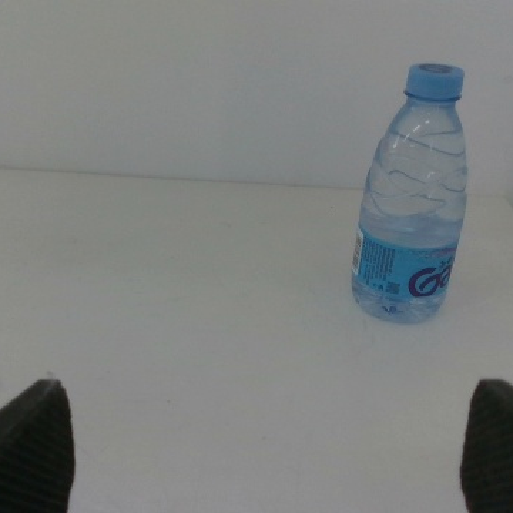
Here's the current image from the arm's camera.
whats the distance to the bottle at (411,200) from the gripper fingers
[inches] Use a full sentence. The Euclidean distance from the gripper fingertips to the bottle at (411,200) is 11.6 inches.
